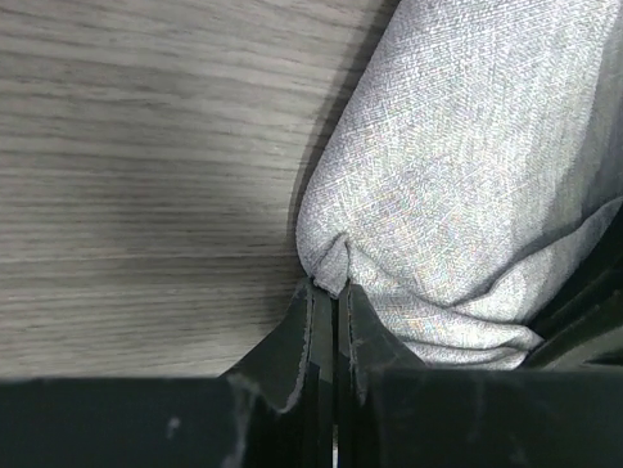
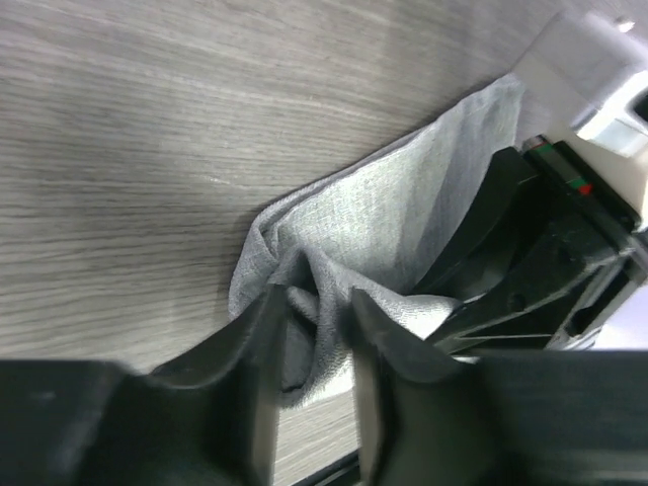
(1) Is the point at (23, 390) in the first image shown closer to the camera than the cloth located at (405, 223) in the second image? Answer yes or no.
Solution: yes
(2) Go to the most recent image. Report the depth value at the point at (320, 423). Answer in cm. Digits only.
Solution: 24.1
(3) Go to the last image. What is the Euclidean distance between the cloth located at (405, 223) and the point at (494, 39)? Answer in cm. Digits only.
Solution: 10.9
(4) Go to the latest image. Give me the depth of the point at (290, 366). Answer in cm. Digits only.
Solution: 14.2
